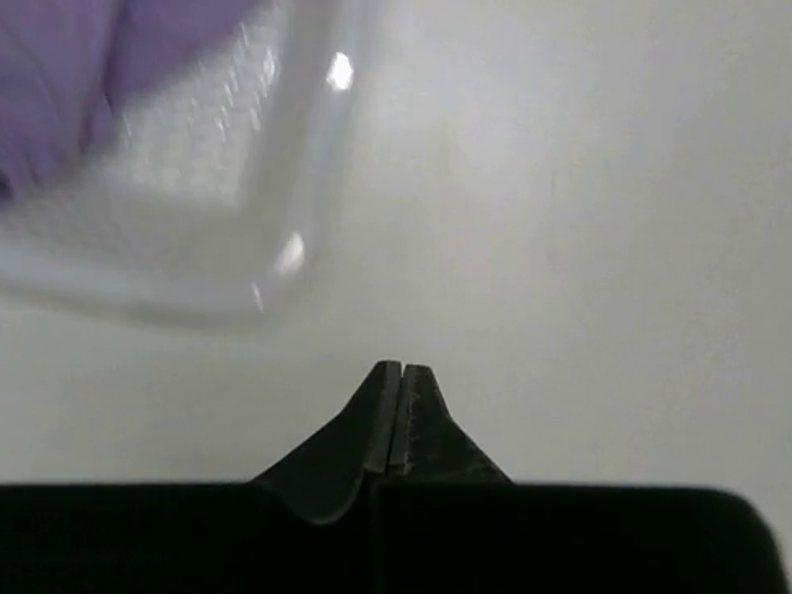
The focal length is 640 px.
Figure out whether the lavender t-shirt @ column 57, row 13 lies left or right of the hand. -> Left
how much further forward from the jaw tips to the lavender t-shirt @ column 57, row 13
Measure in cm. -> 20.0 cm
